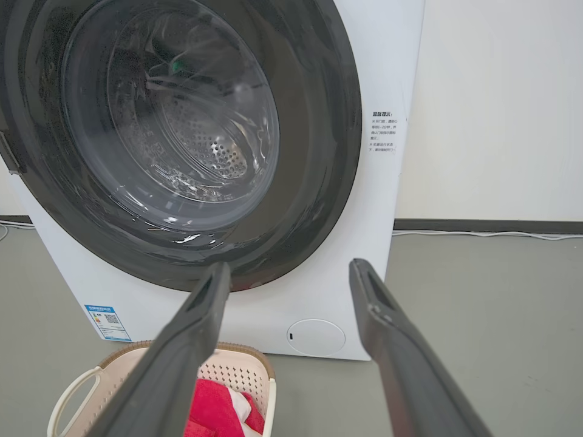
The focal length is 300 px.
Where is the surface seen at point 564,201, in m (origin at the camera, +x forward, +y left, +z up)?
(0.776, -0.719, 0.044)

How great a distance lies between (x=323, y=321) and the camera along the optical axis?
1.739 ft

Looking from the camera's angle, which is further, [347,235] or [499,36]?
[499,36]

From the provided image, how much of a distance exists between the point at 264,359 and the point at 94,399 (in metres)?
0.266

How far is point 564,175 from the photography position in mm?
741

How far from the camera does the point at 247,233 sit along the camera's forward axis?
411 millimetres

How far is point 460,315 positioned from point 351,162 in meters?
0.519

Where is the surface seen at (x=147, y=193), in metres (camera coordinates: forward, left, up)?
(0.453, 0.223, 0.039)

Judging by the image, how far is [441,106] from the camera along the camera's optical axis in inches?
27.56

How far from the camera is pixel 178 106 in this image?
0.388 m

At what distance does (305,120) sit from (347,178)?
7.9 centimetres

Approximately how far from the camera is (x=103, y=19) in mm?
324

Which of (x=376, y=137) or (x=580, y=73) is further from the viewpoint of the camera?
(x=580, y=73)

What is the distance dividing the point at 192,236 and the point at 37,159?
0.806 feet

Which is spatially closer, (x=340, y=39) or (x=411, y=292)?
(x=340, y=39)

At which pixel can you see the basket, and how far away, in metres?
[236,369], 0.492 metres

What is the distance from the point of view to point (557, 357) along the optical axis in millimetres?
547

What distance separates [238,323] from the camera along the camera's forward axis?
560mm
